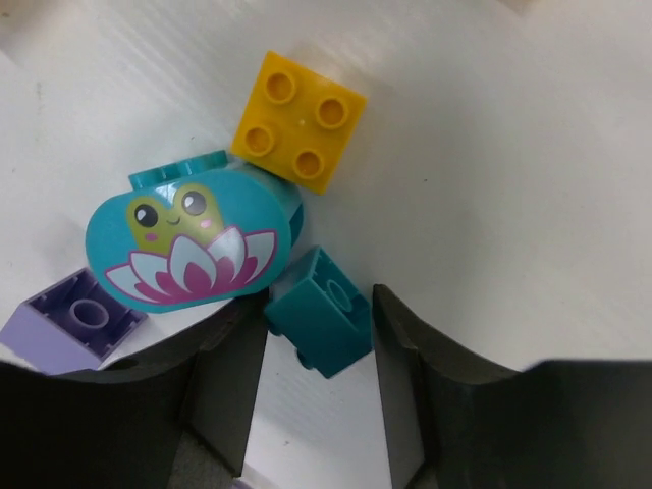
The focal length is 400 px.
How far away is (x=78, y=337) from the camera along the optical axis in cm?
13.2

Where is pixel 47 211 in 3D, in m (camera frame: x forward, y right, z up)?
(0.148, -0.108, 0.011)

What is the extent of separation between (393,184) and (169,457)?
103mm

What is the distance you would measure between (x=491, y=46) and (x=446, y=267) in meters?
0.074

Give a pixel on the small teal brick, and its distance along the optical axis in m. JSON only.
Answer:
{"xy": [318, 315], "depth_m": 0.121}

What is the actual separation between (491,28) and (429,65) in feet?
0.069

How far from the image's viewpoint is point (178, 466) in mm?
71

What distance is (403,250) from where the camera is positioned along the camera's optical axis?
0.476 ft

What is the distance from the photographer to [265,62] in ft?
0.369

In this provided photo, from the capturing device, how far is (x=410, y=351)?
83mm

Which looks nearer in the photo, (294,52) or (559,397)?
(559,397)

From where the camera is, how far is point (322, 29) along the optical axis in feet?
0.407

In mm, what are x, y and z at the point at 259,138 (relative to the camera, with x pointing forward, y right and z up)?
(118, -22, 30)

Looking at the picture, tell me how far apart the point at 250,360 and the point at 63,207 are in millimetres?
94

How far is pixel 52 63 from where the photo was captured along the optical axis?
132mm

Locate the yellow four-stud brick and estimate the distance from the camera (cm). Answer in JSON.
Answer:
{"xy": [297, 121], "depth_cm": 11.6}

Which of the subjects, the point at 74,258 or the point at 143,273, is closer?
the point at 143,273

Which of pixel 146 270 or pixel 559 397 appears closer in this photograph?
pixel 559 397

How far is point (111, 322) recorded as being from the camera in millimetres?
147

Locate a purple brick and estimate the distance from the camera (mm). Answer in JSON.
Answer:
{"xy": [71, 319], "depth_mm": 136}
